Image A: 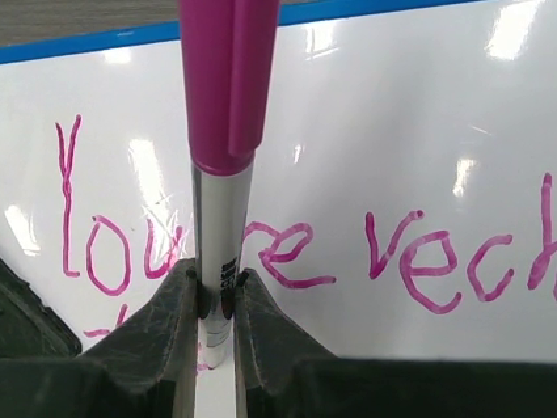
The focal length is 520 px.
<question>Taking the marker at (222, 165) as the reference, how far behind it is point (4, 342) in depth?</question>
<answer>123 millimetres</answer>
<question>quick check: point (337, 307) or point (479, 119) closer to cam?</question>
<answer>point (479, 119)</answer>
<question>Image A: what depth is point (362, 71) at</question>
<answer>151 millimetres</answer>
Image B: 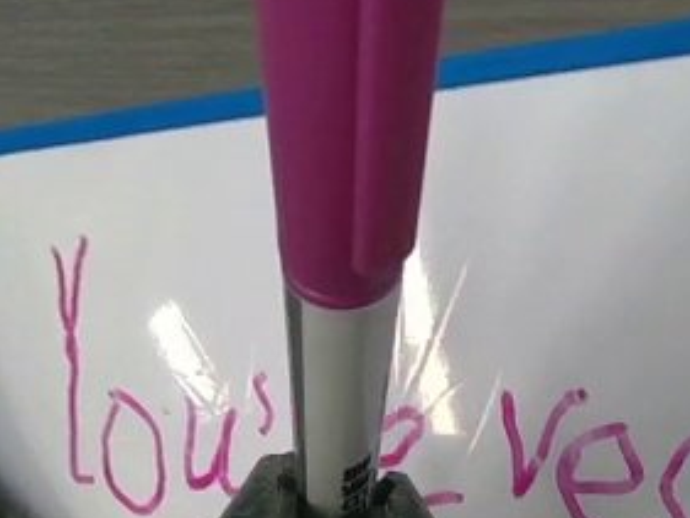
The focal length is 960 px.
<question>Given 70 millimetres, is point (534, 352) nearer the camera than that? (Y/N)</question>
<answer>N</answer>
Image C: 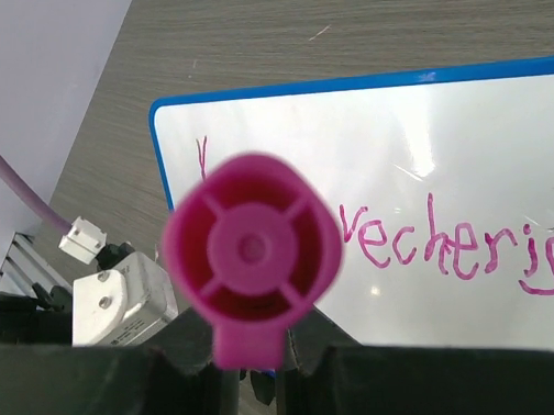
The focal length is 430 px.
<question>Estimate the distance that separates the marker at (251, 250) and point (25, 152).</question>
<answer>768 millimetres</answer>
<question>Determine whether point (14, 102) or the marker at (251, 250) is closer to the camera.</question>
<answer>the marker at (251, 250)</answer>
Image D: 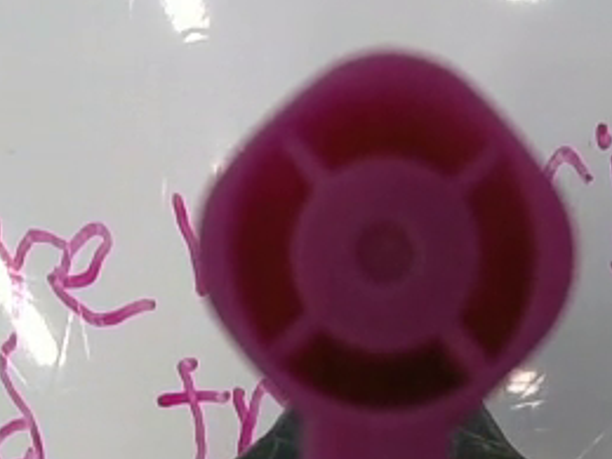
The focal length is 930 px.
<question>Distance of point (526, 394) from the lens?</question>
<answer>178 millimetres</answer>
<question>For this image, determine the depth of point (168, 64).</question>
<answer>187 millimetres</answer>
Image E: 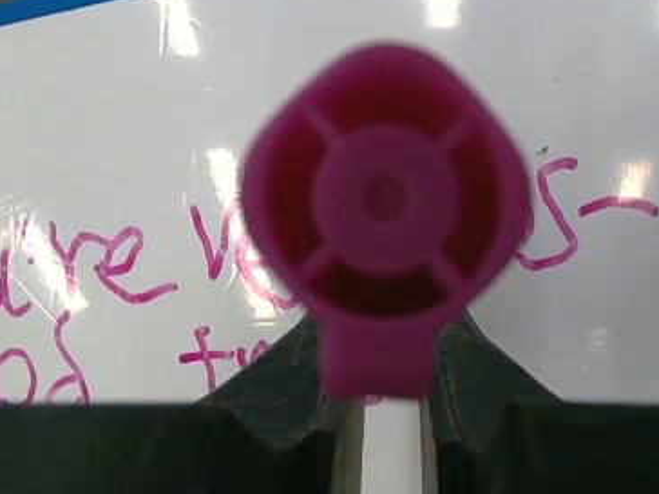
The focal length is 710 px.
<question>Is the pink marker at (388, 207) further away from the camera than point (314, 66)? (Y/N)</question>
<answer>N</answer>
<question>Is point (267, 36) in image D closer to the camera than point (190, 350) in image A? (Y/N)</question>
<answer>N</answer>
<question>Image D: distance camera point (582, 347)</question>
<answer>171 millimetres</answer>
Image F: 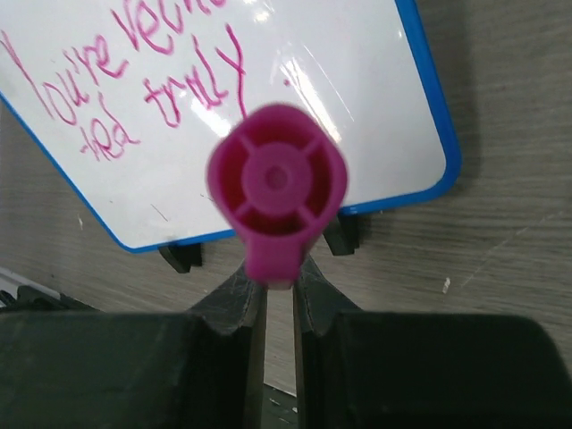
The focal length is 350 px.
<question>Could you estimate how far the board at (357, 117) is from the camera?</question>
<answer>160 millimetres</answer>
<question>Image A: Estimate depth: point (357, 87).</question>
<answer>152 millimetres</answer>
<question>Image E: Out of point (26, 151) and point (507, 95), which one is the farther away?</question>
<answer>point (26, 151)</answer>
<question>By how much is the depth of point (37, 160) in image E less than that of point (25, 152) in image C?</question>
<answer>491 millimetres</answer>
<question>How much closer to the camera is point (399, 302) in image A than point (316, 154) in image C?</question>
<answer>59 millimetres</answer>
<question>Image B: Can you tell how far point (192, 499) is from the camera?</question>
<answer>218 millimetres</answer>
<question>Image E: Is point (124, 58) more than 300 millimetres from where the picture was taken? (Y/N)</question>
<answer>N</answer>
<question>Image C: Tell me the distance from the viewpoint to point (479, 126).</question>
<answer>174 millimetres</answer>
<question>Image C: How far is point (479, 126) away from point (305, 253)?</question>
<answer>139 millimetres</answer>
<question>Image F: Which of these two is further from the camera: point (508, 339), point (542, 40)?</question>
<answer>point (542, 40)</answer>
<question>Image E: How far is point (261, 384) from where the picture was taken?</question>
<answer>89 millimetres</answer>
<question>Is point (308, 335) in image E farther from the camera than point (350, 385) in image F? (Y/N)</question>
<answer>Y</answer>
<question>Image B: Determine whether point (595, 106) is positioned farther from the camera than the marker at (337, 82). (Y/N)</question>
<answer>Y</answer>
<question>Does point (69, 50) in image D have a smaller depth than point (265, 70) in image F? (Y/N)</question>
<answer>N</answer>
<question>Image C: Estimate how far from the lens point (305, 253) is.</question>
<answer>64 millimetres</answer>
